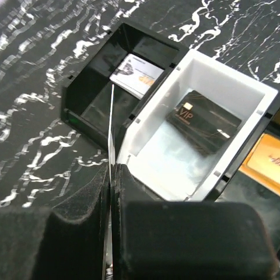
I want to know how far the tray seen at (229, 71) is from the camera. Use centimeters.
It's 29.2 cm away.
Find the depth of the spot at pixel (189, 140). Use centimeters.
Depth: 34.6 cm.
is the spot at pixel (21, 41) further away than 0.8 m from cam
No
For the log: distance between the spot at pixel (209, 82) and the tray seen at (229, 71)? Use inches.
The distance is about 1.5 in.
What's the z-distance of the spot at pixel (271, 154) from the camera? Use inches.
The depth is 12.7 in.
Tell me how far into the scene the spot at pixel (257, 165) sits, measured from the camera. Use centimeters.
It's about 32.1 cm away.
